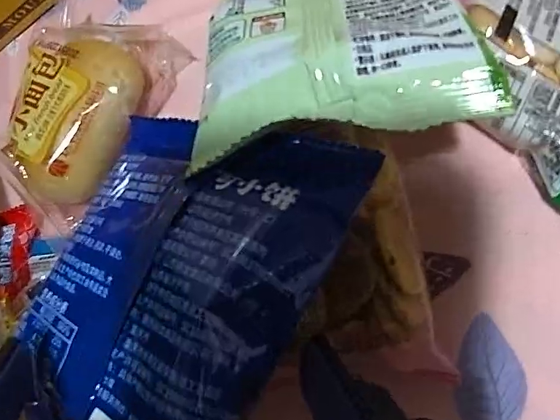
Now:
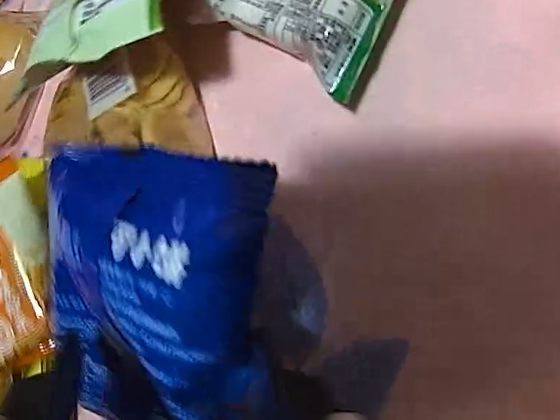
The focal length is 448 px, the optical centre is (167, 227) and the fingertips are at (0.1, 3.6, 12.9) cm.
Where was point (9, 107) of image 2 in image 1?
[108, 155]
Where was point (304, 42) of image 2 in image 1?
[540, 144]
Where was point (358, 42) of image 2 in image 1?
out of view
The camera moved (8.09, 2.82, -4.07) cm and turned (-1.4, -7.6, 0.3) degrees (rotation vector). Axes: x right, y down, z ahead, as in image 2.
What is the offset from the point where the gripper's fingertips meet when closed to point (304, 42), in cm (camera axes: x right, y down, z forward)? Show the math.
Match in image 1: (540, 144)
Lens distortion: too large to triangulate
Estimated depth: about 12.0 cm
Right of the camera: about 4.0 cm
Down from the camera: about -5.5 cm
Offset = (right, down, depth) - fingertips = (4.0, -5.5, 12.0) - (0.1, 3.6, 12.9) = (3.9, -9.1, -0.9) cm
Between the fingers? no
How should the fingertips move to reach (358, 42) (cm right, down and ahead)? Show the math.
Match in image 1: out of view, so can't triangulate
Estimated depth: about 11.3 cm
Right of the camera: about 5.5 cm
Down from the camera: about -5.4 cm
Offset = (right, down, depth) - fingertips = (5.5, -5.4, 11.3) - (0.1, 3.6, 12.9) = (5.4, -9.0, -1.6) cm
Between the fingers? no
